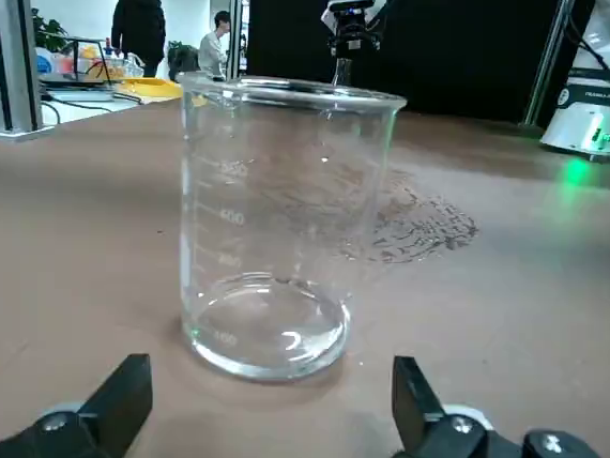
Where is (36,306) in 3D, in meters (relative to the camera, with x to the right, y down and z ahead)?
(-0.137, 0.040, 0.207)

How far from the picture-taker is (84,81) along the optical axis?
97.3 centimetres

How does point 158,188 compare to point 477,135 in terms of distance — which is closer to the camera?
point 158,188

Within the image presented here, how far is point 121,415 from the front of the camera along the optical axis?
11.5 cm

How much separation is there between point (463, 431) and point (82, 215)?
12.28 inches

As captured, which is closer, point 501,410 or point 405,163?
point 501,410

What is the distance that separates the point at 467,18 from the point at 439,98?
288 mm

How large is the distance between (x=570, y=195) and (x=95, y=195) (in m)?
0.590

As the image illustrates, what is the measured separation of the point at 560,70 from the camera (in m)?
1.501

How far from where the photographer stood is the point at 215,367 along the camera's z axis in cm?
18.3

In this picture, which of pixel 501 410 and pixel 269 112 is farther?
pixel 501 410

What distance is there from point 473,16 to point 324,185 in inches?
64.54

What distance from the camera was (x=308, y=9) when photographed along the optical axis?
1.498 meters

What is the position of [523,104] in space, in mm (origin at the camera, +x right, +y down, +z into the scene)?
(840, -479, 1598)

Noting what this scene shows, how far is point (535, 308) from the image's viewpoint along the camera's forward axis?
0.266 m

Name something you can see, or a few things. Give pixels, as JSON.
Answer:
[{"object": "beaker", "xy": [274, 232]}]

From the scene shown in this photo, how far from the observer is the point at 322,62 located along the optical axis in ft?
5.139

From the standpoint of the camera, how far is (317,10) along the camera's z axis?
1.499m
